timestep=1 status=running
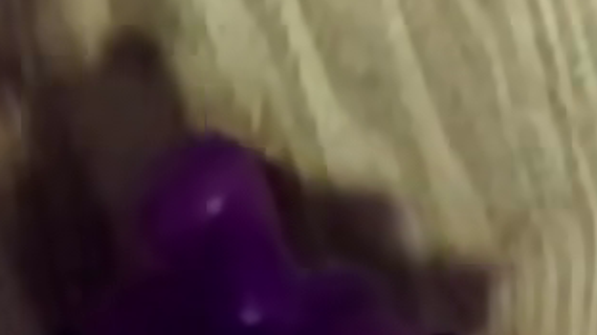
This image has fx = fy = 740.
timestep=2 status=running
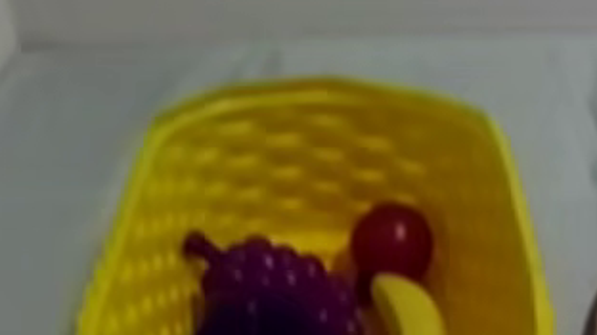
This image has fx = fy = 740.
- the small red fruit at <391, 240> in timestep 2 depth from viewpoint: 42.9 cm.
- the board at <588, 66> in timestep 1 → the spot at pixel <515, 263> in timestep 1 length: 5.1 cm.
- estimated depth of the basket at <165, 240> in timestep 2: 40.7 cm.
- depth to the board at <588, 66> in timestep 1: 16.4 cm.
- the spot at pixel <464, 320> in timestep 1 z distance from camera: 18.0 cm.
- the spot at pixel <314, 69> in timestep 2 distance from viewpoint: 68.1 cm.
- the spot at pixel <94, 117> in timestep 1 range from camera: 16.1 cm.
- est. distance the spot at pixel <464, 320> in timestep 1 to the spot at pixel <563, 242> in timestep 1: 3.2 cm.
